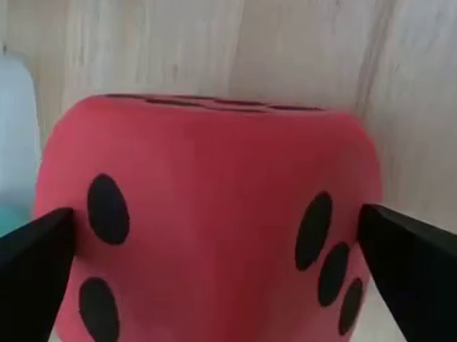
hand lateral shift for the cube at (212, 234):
3 mm to the left
